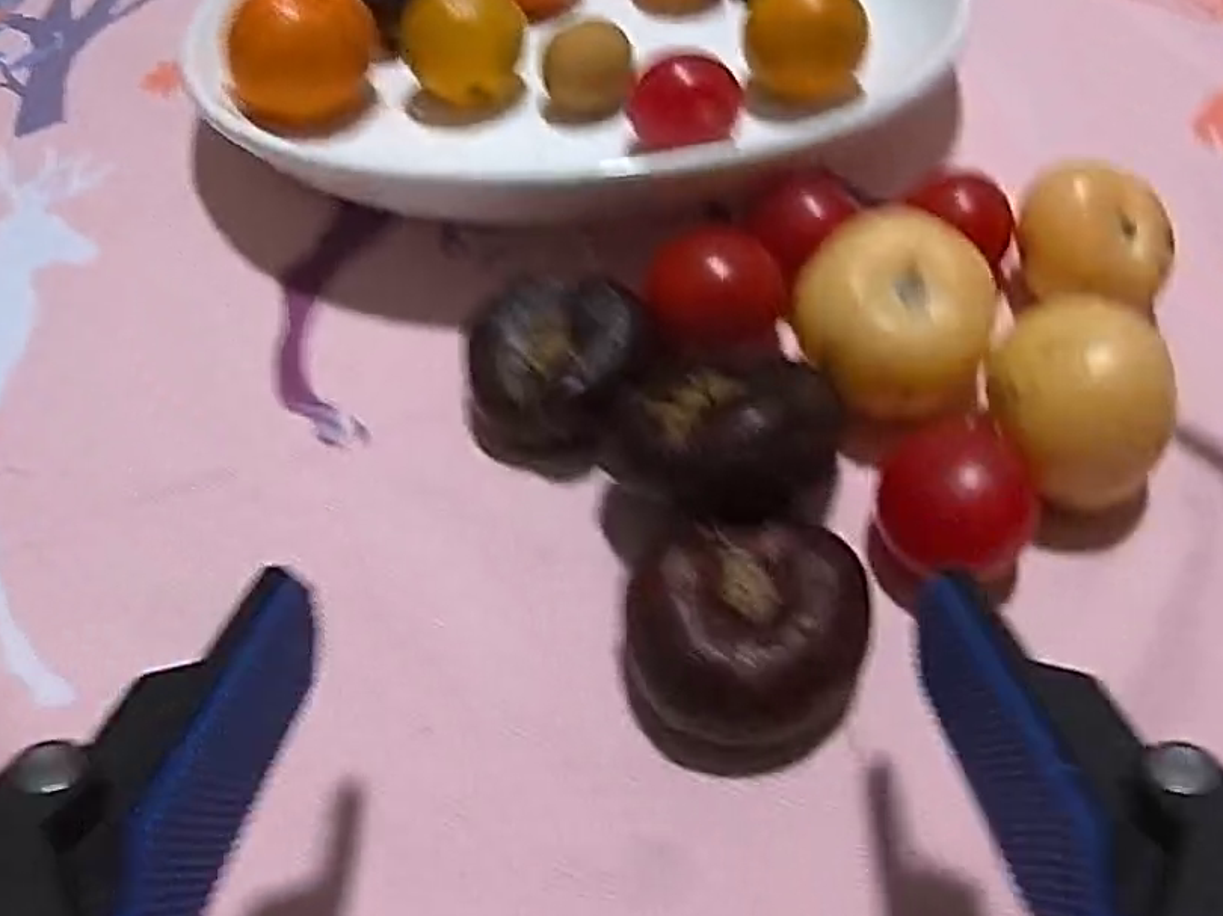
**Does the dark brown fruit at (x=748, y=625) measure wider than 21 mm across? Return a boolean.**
True

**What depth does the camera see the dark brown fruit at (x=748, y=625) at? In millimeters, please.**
141

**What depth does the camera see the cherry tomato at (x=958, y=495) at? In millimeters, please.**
150

